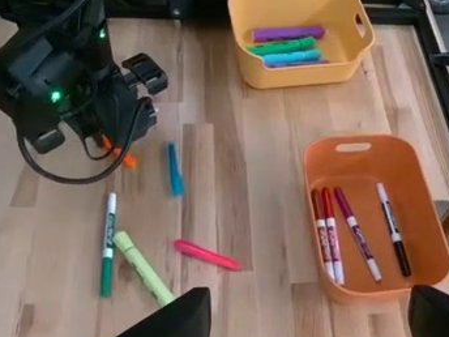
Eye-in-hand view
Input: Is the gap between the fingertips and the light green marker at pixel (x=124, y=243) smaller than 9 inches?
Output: no
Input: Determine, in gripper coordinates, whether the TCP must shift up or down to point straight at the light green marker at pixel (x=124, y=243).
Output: down
